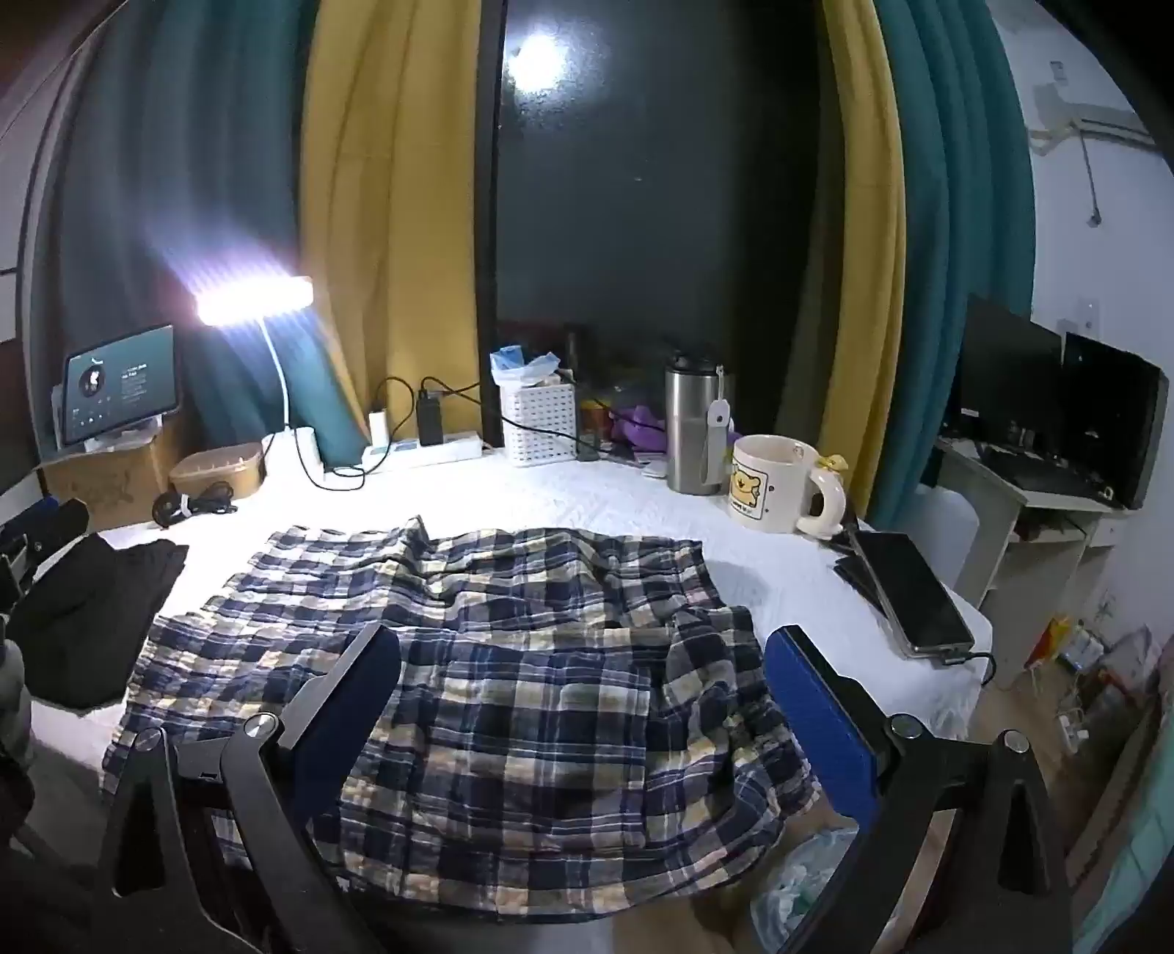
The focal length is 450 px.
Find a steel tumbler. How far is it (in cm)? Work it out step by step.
Location: (694, 434)
Edges: (666, 426), (731, 426)
Size in the image = 731 - 666 = 65 px
Real size ≈ 7.7 cm
Distance from the camera = focal length × real size / size in the image = 450 × 7.7 / 65 = 53.3 cm
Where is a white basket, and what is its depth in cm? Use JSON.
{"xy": [540, 423], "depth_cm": 62.6}
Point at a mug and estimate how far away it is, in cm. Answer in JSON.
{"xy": [778, 485], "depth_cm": 43.4}
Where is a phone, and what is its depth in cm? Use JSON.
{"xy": [918, 595], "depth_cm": 31.1}
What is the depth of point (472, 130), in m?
0.44
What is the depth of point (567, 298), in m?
0.69
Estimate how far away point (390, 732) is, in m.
0.23
